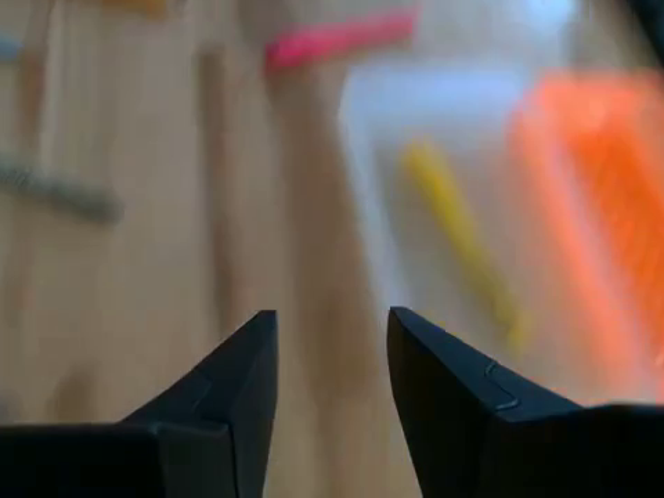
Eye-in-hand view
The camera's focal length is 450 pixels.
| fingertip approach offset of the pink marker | 252 millimetres. |
